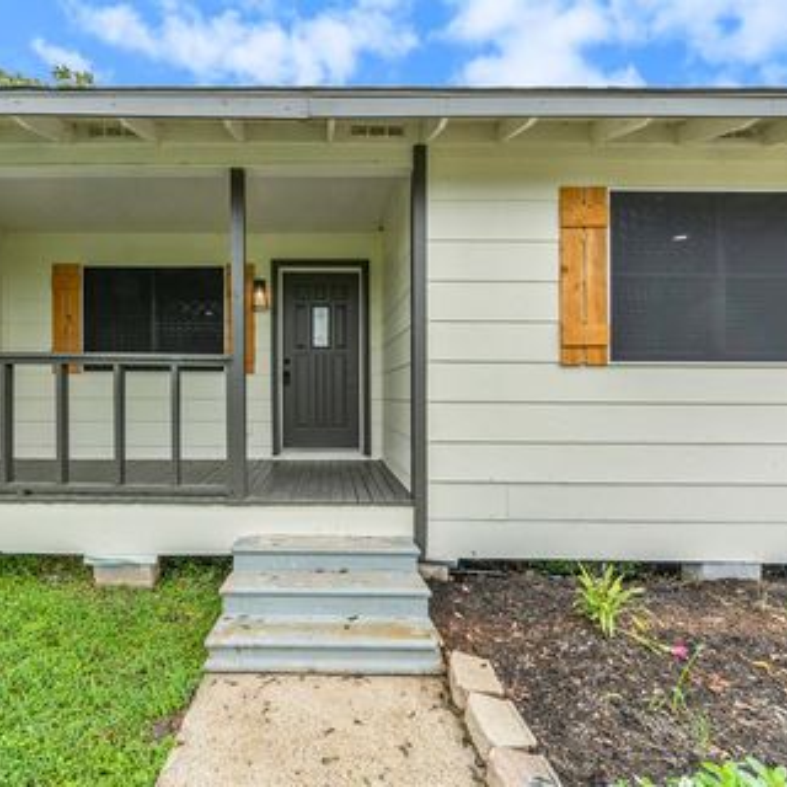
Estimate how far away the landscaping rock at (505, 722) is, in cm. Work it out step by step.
Edge pixels: (467, 729), (530, 729)
True size ≈ 21.9 cm
Apparent size = 530 - 467 = 63 px
Focal length ≈ 550 px
Distance = focal length × true size / apparent size = 550 × 21.9 / 63 = 191.2 cm
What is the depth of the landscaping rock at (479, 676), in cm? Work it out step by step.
Edge pixels: (462, 651), (462, 710)
True size ≈ 23.8 cm
Apparent size = 710 - 651 = 59 px
Distance = focal length × true size / apparent size = 550 × 23.8 / 59 = 221.9 cm
